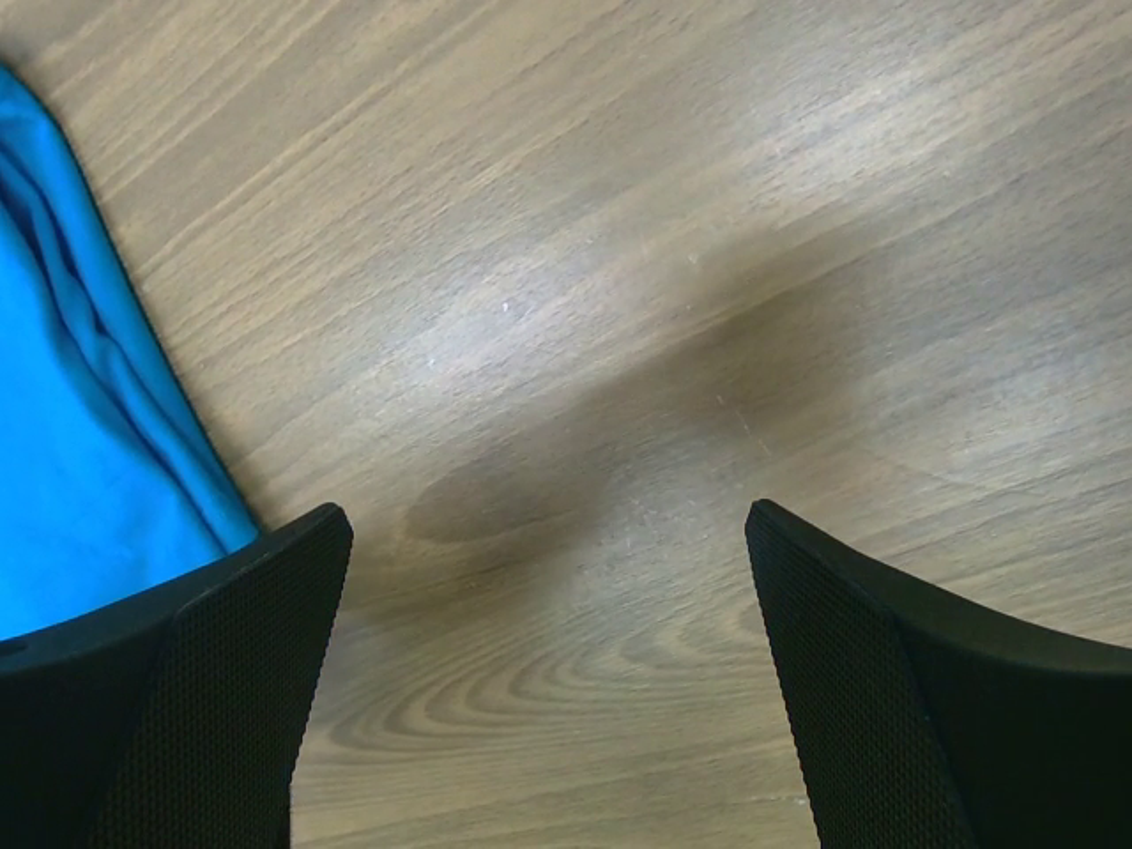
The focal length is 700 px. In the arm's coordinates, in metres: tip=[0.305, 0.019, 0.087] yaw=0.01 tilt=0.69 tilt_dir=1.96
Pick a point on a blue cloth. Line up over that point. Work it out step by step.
Blue cloth: pixel (119, 499)
Going straight down, the gripper lands at: (620, 439)
Gap right in the image ≈ -0.190 m
Gap up in the image ≈ -0.032 m
Image right, in the arm's axes = (cos(yaw), sin(yaw)) = (cos(0.01), sin(0.01)) = (1.000, 0.010)
Image up, in the arm's axes = (-sin(yaw), cos(yaw)) = (-0.010, 1.000)
Move = gap right × image right + gap up × image up = -0.190 × (1.000, 0.010) + (-0.032) × (-0.010, 1.000) = (-0.190, -0.034) m
New position = tip + move = (0.305, 0.019) + (-0.190, -0.034) = (0.115, -0.015) m
Distance to move = √((-0.190)² + (-0.034)²) = 0.193 m
Lined up before the move (within 0.02 m)? 0.193 ≥ 0.02, so no
